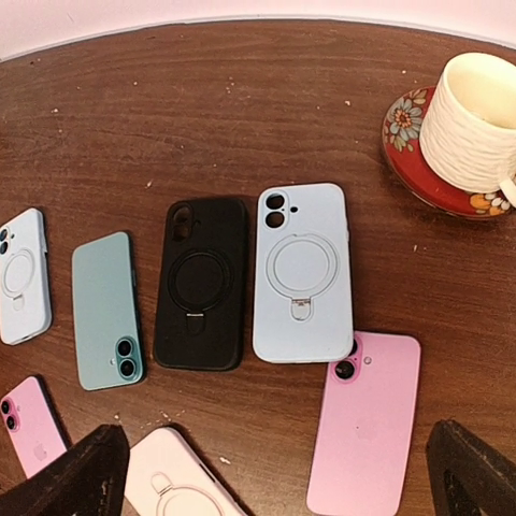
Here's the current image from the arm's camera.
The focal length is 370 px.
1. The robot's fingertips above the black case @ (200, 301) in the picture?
No
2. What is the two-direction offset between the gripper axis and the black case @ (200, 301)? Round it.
Left by 6 centimeters, down by 7 centimeters
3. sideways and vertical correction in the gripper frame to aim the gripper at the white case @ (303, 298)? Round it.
Right by 2 centimeters, down by 5 centimeters
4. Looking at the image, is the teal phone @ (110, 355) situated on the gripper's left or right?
Left
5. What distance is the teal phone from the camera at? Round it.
29 centimeters
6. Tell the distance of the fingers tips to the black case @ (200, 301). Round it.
21 centimeters
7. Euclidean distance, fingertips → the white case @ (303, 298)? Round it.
19 centimeters
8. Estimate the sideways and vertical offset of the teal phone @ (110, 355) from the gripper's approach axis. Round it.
Left by 15 centimeters, down by 11 centimeters
